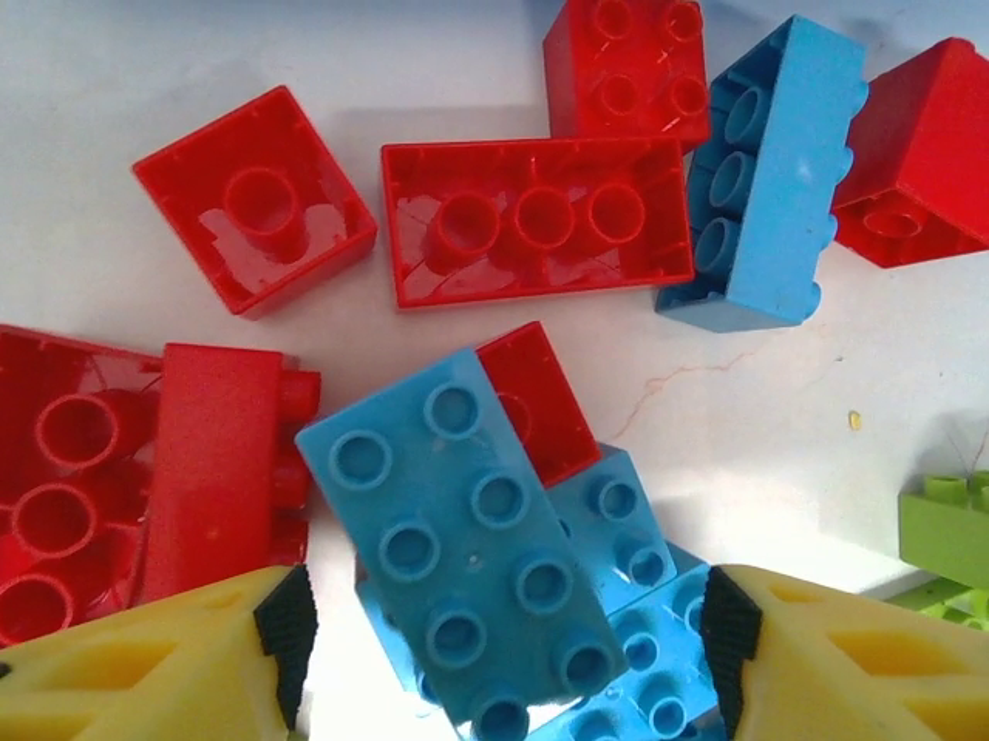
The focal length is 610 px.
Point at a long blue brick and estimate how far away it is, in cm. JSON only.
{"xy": [774, 161], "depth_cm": 12.6}
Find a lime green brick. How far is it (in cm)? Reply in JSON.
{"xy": [946, 516], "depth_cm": 15.6}
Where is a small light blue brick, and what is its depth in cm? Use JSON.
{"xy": [603, 502], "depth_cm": 12.6}
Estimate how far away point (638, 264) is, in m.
0.131
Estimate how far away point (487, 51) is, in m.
0.143
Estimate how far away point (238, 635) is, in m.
0.071
